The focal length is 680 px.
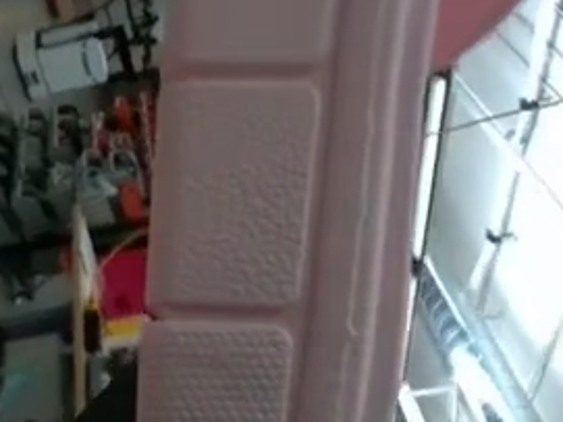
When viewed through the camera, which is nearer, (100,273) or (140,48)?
(100,273)

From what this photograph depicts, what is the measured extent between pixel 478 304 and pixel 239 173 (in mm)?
4705

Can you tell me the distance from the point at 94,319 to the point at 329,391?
242.9 centimetres

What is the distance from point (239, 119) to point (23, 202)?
307.1 cm

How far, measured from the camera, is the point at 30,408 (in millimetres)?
2785

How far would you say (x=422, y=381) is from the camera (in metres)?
4.790

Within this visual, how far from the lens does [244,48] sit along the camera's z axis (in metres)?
0.073

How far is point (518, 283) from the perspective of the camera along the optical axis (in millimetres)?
4139

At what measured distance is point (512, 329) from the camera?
428.2cm

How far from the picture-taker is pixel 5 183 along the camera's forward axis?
3.003 m

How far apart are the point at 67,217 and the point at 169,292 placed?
308.8 cm

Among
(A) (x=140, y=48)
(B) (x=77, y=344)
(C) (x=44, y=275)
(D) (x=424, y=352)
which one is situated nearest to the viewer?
(B) (x=77, y=344)

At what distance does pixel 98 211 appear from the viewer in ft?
9.598

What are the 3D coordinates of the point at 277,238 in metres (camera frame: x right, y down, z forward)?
(-0.001, 0.003, 0.072)

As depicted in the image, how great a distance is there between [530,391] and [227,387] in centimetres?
445.3

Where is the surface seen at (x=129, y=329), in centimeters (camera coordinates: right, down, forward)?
(-59.8, 46.7, 258.4)

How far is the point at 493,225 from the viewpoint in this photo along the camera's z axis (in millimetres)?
4298

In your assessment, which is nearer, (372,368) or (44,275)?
(372,368)

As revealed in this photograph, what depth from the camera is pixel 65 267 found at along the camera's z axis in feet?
10.485

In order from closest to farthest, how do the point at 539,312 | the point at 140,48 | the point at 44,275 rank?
the point at 44,275 < the point at 539,312 < the point at 140,48

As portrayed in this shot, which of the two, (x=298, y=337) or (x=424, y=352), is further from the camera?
(x=424, y=352)

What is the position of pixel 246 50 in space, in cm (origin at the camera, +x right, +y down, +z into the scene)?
(-0.4, -1.7, 7.3)

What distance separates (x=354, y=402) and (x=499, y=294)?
4497mm
